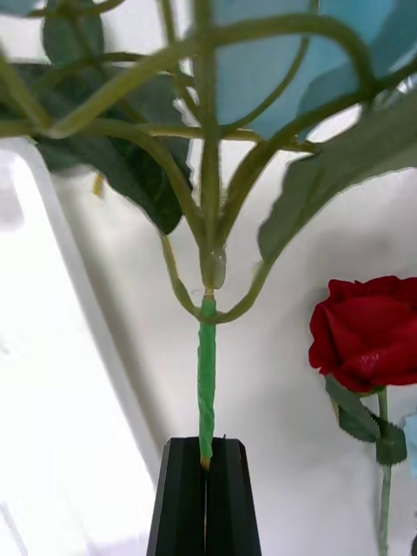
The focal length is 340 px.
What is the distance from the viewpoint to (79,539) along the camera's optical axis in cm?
25.0

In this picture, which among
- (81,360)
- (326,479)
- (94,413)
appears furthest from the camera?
(326,479)

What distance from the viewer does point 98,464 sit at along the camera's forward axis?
24.5cm

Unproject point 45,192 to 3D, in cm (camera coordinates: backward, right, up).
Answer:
(-20.0, -9.5, 5.1)

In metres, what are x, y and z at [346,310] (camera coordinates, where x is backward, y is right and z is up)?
(-0.204, 0.084, -0.020)

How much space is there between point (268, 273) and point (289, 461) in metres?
0.151

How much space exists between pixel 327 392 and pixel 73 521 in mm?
213

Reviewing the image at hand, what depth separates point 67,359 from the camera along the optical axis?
0.772 feet

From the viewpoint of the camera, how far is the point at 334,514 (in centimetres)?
27.4

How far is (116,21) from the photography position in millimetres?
225

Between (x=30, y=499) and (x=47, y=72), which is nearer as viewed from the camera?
(x=47, y=72)

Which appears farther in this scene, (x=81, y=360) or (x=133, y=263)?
(x=133, y=263)

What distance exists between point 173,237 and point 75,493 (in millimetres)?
201

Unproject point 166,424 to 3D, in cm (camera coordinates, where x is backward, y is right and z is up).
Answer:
(-25.7, -3.1, -11.1)

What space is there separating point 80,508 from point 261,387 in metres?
0.161

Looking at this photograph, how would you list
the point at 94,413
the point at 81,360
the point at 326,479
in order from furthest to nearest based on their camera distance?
the point at 326,479 → the point at 94,413 → the point at 81,360

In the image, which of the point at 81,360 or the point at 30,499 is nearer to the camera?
the point at 81,360

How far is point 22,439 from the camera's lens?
0.240 meters

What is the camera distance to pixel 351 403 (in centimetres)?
23.9

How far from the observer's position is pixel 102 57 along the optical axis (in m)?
0.224

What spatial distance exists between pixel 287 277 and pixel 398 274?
8.5 cm

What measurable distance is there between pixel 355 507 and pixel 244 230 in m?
0.243

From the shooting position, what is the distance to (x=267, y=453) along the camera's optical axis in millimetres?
265
